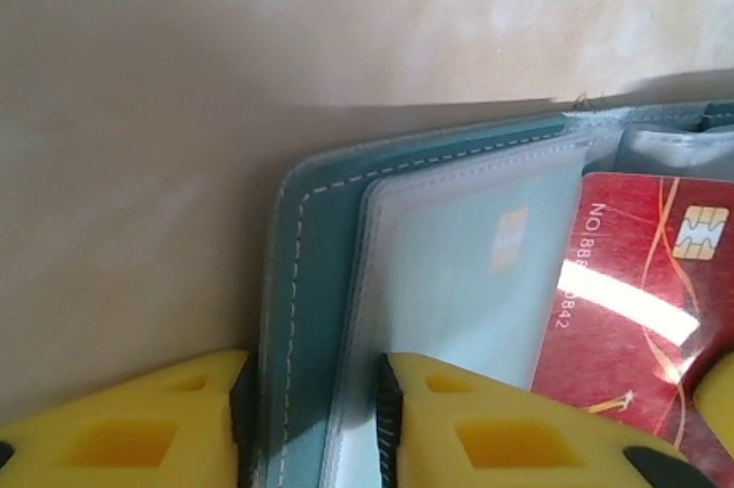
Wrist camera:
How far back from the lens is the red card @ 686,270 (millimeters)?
118 millimeters
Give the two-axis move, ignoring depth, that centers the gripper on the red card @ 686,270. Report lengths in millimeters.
Right: 70 millimeters; up: 0 millimeters
